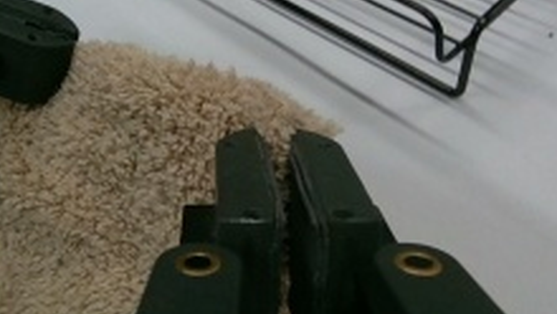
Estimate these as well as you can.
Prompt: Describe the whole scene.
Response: A dark gripper with two jaws close together points over a fluffy beige cloth on a white surface. Part of a black wire rack is at the top right. Part of another dark object is at the upper left.

Prompt: Distance of the towel seen at column 105, row 178 from camera < 7 centimetres? Yes or no?
Response: no

Prompt: How far does the surface at column 446, row 175 lie from the point of view of this shot, in cm?
Response: 23.6 centimetres

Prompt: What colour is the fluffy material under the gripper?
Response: The fluffy material is beige.

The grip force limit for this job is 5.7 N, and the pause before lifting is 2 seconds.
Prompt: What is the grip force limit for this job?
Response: The grip force limit is 5.7 N.

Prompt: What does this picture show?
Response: It shows a dark gripper over a fluffy beige cloth on a white surface, with part of a black wire rack nearby.

